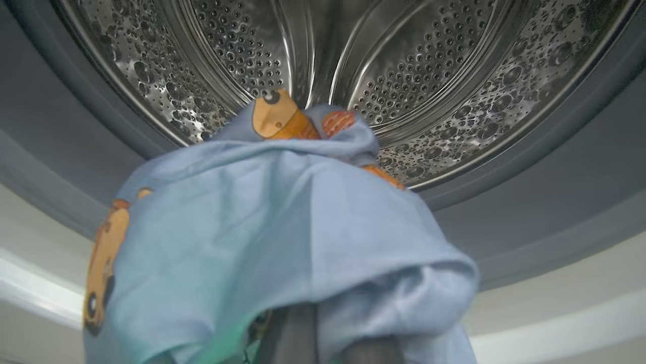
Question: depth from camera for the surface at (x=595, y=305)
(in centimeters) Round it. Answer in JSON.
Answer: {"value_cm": 11}

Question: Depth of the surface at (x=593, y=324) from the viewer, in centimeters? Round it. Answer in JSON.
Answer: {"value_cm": 12}

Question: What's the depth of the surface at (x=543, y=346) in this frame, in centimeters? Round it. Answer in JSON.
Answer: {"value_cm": 13}

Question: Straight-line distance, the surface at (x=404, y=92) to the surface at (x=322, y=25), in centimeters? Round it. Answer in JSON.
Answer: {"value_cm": 16}

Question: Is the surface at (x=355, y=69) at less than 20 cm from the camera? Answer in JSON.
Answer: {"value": false}

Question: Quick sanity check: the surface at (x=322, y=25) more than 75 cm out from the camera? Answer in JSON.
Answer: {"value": false}

